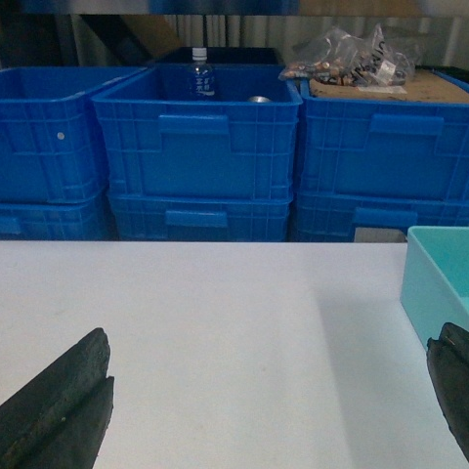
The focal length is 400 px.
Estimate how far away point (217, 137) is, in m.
0.598
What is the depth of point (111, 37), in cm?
129.7
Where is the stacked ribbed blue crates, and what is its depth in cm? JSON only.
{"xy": [196, 147], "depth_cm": 60.8}
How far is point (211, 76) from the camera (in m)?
0.871
